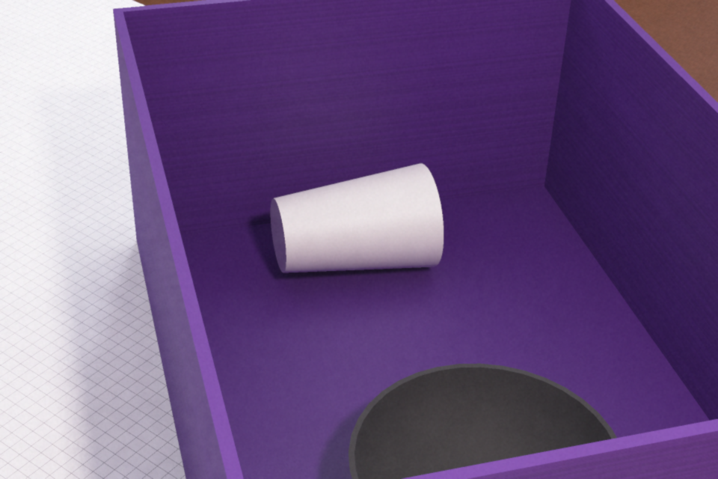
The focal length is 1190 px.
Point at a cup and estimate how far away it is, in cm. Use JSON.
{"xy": [360, 224], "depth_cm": 73.6}
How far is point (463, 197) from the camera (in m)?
0.854
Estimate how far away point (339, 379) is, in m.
0.698
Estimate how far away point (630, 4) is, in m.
2.545
